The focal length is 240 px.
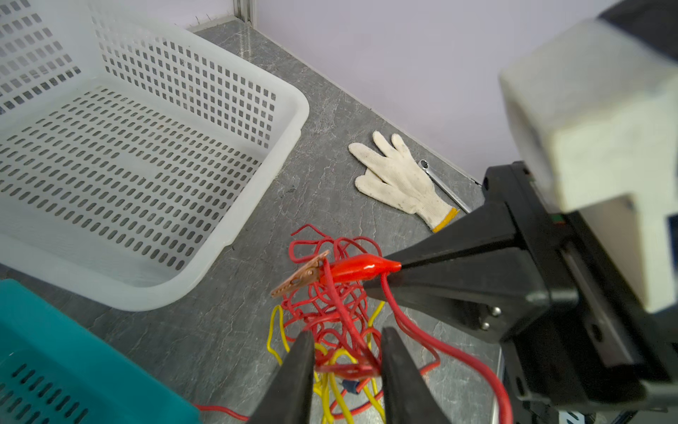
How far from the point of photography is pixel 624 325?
8.1cm

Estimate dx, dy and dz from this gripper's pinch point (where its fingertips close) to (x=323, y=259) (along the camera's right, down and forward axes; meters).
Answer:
(-0.009, -0.028, 0.023)

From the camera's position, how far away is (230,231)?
0.623 ft

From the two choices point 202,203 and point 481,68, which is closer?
point 202,203

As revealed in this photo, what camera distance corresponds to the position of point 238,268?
0.911ft

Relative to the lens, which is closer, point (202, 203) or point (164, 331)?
point (164, 331)

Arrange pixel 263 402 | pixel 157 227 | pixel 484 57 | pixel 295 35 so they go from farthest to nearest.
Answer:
pixel 295 35 > pixel 484 57 > pixel 157 227 > pixel 263 402

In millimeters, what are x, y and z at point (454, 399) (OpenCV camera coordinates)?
(129, 206, 276)

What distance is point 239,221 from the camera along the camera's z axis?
0.197m

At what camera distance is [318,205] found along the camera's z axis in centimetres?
35.0

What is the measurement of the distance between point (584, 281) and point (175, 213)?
34.9cm

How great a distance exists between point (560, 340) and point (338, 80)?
58.3cm

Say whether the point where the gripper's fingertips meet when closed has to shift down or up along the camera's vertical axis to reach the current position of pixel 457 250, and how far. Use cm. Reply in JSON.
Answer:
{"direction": "up", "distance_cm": 3.2}

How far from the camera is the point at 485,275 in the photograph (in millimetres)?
102

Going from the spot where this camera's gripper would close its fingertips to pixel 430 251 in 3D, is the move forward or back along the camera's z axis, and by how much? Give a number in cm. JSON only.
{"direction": "forward", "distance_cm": 2.6}

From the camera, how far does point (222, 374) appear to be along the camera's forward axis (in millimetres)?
228

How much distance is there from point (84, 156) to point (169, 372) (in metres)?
0.255

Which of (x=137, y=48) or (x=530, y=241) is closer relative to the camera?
(x=530, y=241)

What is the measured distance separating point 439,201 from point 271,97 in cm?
30.4

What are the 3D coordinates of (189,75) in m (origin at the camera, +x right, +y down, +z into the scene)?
(-0.204, -0.164, 0.314)

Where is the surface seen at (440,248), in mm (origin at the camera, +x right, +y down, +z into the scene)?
(48, 19, 118)

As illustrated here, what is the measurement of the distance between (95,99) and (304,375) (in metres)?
0.452

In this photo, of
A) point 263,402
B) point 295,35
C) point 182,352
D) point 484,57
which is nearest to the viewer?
point 263,402

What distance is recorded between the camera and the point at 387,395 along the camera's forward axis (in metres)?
0.080

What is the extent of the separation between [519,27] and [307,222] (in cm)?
42.9

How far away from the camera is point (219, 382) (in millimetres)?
225

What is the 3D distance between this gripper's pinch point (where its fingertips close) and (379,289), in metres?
0.041
